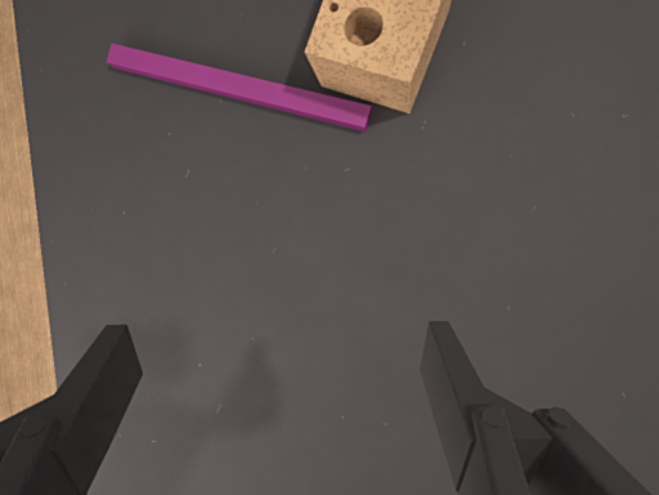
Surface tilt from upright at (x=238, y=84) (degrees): 90°
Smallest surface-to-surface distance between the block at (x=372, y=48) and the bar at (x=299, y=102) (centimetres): 0.7 centimetres
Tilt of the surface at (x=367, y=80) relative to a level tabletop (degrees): 90°
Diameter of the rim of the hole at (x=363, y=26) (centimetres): 2.7 centimetres
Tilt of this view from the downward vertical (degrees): 11°
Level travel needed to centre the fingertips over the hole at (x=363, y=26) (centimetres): 18.5 centimetres
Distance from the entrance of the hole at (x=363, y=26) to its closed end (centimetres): 2.5 centimetres
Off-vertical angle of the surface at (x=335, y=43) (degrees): 90°
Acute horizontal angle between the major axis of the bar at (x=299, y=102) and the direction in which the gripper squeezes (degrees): 18°
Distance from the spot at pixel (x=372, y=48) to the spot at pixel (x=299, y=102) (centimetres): 8.1 centimetres
